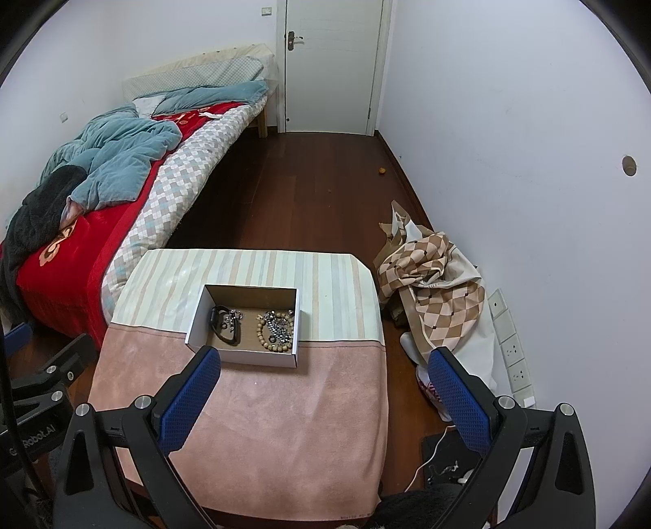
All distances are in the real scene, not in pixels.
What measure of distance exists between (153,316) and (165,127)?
892 millimetres

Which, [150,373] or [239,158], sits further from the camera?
[239,158]

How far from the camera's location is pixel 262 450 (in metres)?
0.319

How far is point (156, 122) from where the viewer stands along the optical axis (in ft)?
2.643

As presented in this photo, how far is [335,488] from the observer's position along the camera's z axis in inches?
11.25

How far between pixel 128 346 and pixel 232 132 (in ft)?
3.858

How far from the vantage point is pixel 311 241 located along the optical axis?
48.23 inches

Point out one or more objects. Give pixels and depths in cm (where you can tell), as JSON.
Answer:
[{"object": "wooden bead bracelet", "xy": [274, 328]}, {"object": "table", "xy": [277, 440], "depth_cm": 33.3}, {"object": "closed door", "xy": [332, 65], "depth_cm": 159.4}, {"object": "black band", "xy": [225, 324]}, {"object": "open white cardboard box", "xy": [240, 355], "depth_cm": 36.9}]

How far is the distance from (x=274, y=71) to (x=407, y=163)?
1.369 meters

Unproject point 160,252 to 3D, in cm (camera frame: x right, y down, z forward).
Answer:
(-42.4, -6.2, 55.3)

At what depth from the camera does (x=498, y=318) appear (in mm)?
702

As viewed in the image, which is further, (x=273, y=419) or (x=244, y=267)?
(x=244, y=267)

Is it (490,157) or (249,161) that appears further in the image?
(249,161)

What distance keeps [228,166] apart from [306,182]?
2.159ft

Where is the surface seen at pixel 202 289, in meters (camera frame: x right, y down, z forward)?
(-0.218, 0.022, 0.415)

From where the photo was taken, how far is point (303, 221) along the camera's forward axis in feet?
4.313

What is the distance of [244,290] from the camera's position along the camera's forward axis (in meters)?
0.434

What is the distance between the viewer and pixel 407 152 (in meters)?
1.497
